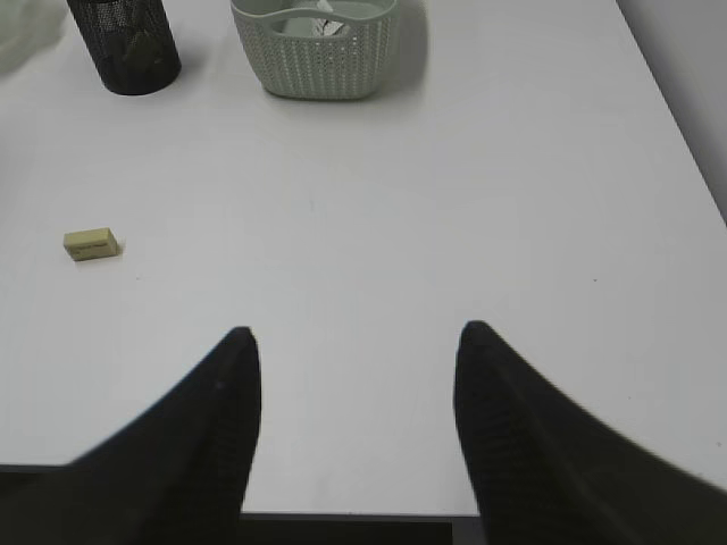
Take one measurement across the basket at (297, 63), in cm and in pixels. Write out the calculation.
Physical size ~ 13.5 cm
Opposite edges: (244, 49), (397, 49)
Size in pixels = 397 - 244 = 153 px
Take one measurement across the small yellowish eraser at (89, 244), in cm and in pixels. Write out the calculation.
Physical size ~ 2.1 cm
Opposite edges: (88, 231), (92, 258)
Size in pixels = sqrt((92 - 88)**2 + (258 - 231)**2) = 27 px
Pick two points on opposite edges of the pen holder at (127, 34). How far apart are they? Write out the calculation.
Physical size ~ 7.5 cm
Opposite edges: (89, 53), (168, 27)
Size in pixels = sqrt((168 - 89)**2 + (53 - 27)**2) = 83 px
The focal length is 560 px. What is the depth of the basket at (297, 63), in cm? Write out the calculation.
Depth = focal length * physical size / size in pixels = 560 * 13.5 / 153 = 49.4 cm
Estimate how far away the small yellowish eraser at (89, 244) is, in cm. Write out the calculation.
Depth = focal length * physical size / size in pixels = 560 * 2.1 / 27 = 43.6 cm
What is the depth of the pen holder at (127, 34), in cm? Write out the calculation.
Depth = focal length * physical size / size in pixels = 560 * 7.5 / 83 = 50.6 cm
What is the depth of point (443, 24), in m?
0.60
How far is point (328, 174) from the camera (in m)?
0.47
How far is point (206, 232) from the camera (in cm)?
43.2
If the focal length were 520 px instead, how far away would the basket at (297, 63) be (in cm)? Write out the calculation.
Depth = focal length * physical size / size in pixels = 520 * 13.5 / 153 = 45.9 cm
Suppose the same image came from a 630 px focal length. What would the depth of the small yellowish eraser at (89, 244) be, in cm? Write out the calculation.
Depth = focal length * physical size / size in pixels = 630 * 2.1 / 27 = 49.0 cm
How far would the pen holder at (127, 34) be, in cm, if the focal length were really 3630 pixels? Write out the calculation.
Depth = focal length * physical size / size in pixels = 3630 * 7.5 / 83 = 328.0 cm
